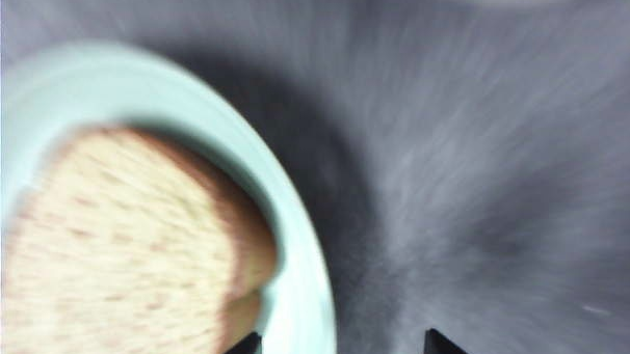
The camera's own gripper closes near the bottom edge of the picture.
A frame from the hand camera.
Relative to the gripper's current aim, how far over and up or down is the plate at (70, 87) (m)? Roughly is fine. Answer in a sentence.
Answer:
Move 0.11 meters left and 0.06 meters up to align with the plate at (70, 87).
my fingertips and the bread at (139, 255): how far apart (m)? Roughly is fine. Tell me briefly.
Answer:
Looks like 0.09 meters.
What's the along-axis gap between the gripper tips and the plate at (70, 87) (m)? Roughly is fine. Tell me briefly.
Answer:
That'd be 0.09 meters.
